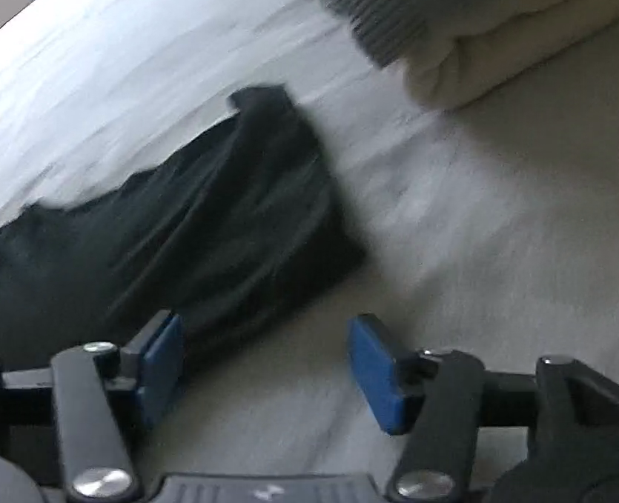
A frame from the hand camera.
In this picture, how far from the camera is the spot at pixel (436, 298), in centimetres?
Approx. 15.8 cm
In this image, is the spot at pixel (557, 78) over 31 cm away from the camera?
No
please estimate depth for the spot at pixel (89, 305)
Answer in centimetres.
Approx. 22.6 cm
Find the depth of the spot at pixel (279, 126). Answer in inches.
Approx. 8.9 in
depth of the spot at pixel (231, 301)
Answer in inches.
Approx. 7.3 in
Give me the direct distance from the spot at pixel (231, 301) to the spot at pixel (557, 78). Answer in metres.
Approx. 0.143 m
